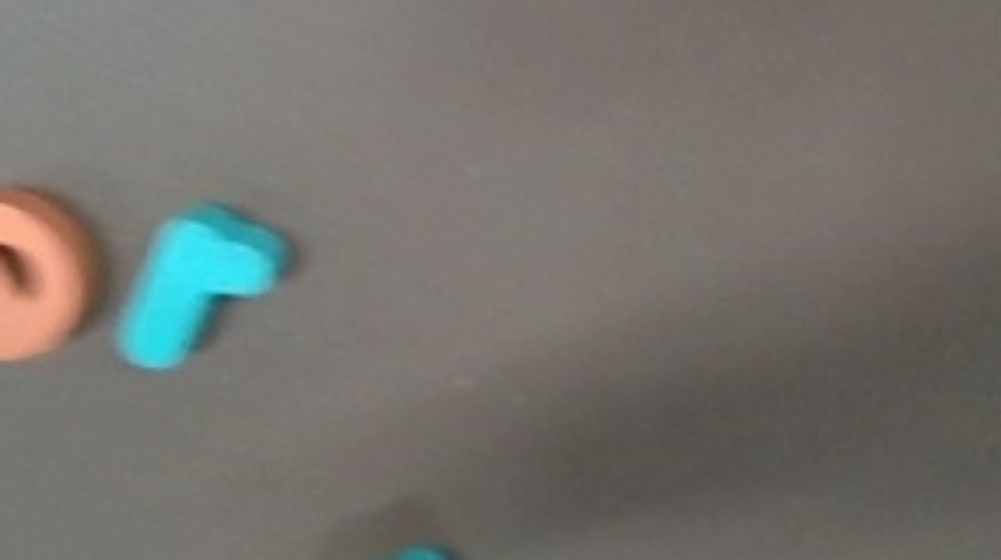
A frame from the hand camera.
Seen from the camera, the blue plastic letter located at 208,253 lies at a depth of 198 mm.
